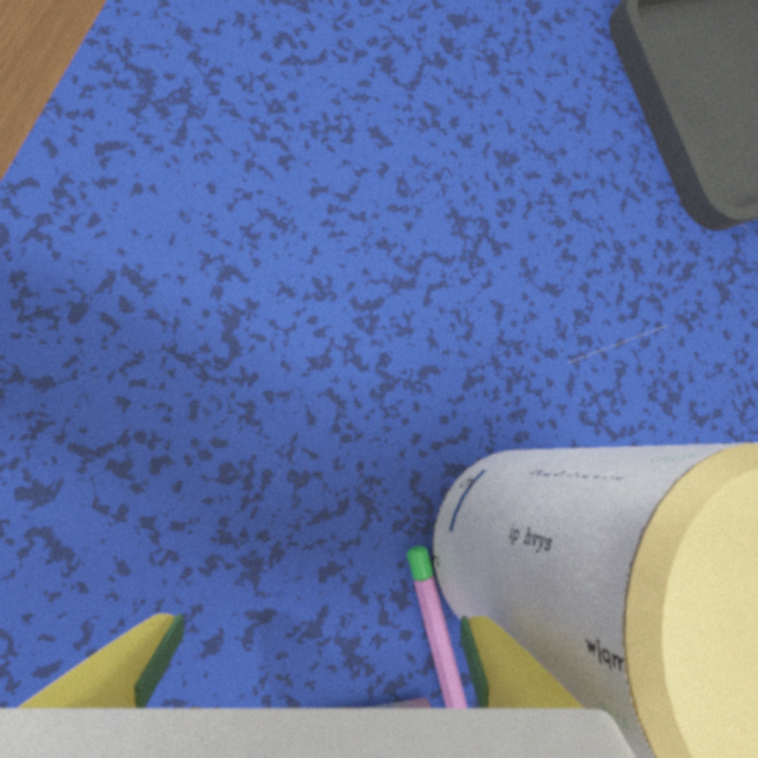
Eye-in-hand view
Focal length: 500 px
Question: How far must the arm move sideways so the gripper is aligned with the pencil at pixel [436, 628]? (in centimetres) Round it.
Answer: 4 right

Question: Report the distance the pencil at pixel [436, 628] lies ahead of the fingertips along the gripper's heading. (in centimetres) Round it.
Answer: 4

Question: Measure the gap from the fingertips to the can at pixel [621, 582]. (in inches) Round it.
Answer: 3

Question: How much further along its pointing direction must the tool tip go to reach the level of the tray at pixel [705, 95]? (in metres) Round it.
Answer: 0.15

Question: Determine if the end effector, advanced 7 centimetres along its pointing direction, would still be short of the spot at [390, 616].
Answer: no

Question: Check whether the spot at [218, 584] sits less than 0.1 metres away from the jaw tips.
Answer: yes

